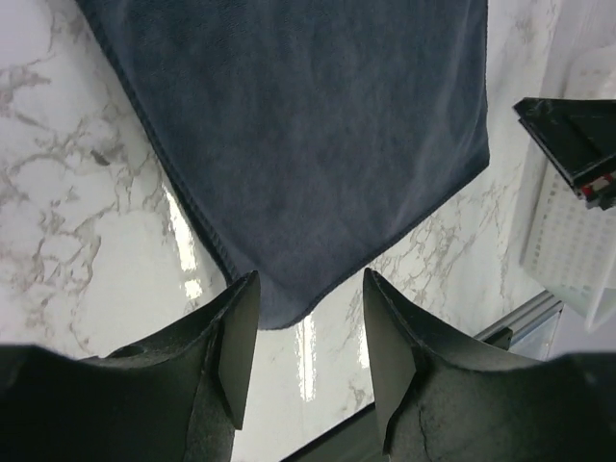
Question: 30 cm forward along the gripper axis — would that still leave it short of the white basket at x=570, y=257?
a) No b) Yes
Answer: a

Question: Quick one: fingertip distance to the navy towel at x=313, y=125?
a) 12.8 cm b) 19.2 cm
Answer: a

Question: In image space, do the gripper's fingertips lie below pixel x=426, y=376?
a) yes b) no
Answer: b

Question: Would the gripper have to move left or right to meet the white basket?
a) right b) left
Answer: a

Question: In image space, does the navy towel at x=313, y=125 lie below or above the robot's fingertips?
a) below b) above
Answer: b

